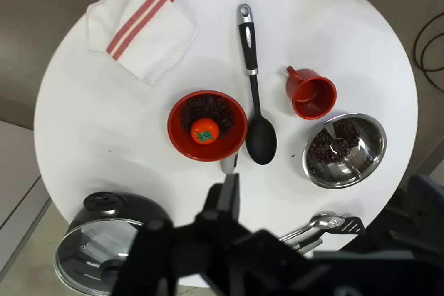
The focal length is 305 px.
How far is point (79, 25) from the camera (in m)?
0.56
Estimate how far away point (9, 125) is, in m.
1.37
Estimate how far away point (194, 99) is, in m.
0.63
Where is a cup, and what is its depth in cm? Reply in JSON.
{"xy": [307, 93], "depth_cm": 65.2}
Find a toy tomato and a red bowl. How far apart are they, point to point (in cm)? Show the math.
Toy tomato: at (205, 131), depth ≈ 64.7 cm
Red bowl: at (208, 147), depth ≈ 67.4 cm
Gap across the image ≈ 3.4 cm
Depth gap = 67.4 - 64.7 = 2.7 cm
Total distance = sqrt(gap across the image^2 + depth gap^2) = sqrt(3.4^2 + 2.7^2) = 4.3 cm
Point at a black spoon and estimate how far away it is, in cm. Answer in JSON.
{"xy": [261, 140], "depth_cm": 69.3}
